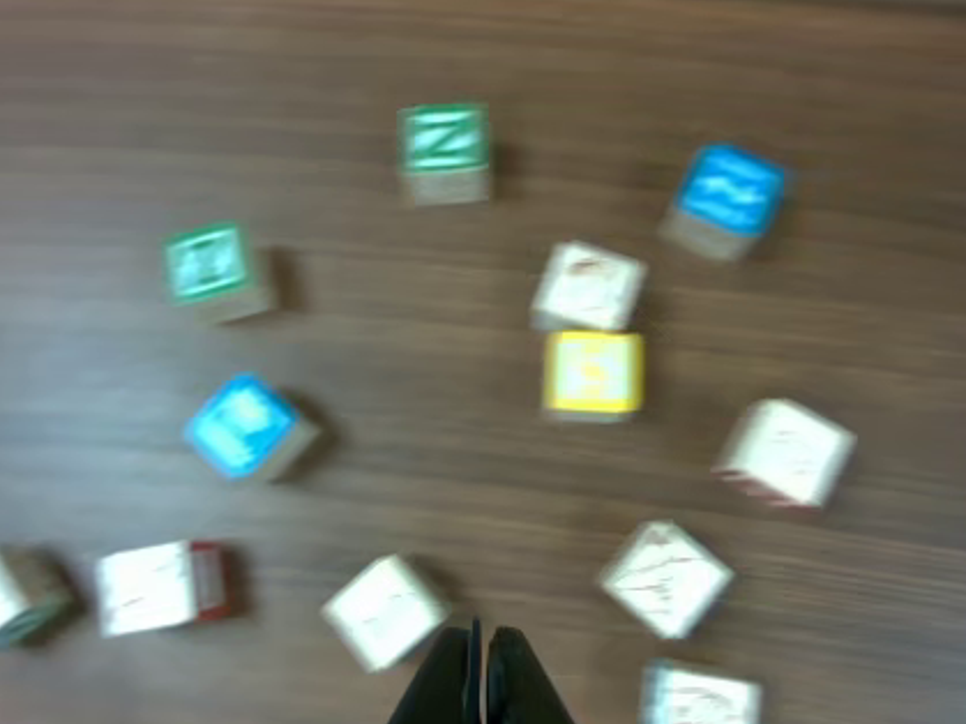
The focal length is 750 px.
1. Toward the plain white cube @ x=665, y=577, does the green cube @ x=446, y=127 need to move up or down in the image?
Down.
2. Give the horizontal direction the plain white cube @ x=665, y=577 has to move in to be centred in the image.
Left.
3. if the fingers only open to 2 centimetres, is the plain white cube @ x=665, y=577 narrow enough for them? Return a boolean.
False
